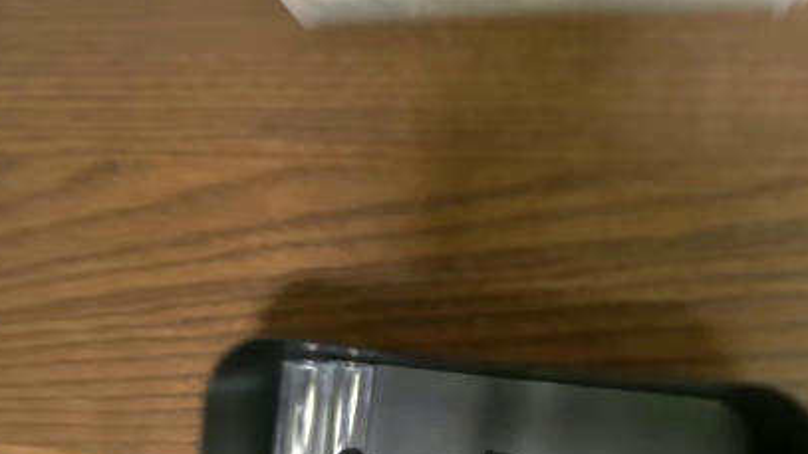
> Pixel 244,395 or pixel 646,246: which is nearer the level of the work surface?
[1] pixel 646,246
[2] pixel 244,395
[1]
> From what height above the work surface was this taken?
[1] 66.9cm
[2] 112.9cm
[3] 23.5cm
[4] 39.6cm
[3]
